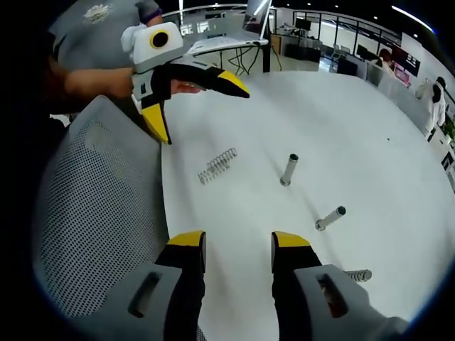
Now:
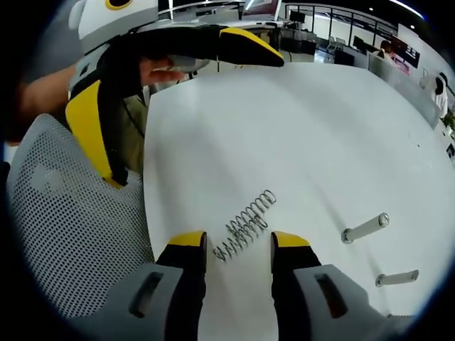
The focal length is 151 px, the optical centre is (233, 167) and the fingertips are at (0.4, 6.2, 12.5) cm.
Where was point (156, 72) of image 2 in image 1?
[180, 86]
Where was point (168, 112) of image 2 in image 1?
[183, 112]
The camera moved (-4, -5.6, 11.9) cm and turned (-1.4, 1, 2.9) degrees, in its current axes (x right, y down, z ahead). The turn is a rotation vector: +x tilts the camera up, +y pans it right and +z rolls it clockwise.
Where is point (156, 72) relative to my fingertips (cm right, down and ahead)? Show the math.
Match in image 1: (180, 86)
Lens distortion: too large to triangulate
Depth by eye ≈ 13.6 cm
Right of the camera ≈ -9.2 cm
Down from the camera ≈ -11.3 cm
Offset = (right, down, depth) - fingertips = (-9.2, -11.3, 13.6) - (0.4, 6.2, 12.5) = (-9.6, -17.5, 1.1) cm
Is that point where the fingertips would close? no
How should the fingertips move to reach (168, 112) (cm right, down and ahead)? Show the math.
Match in image 1: (183, 112)
Lens distortion: too large to triangulate
Depth by eye ≈ 26.4 cm
Right of the camera ≈ -12.9 cm
Down from the camera ≈ -10.8 cm
Offset = (right, down, depth) - fingertips = (-12.9, -10.8, 26.4) - (0.4, 6.2, 12.5) = (-13.3, -17.0, 13.9) cm
Is that point where the fingertips would close? no
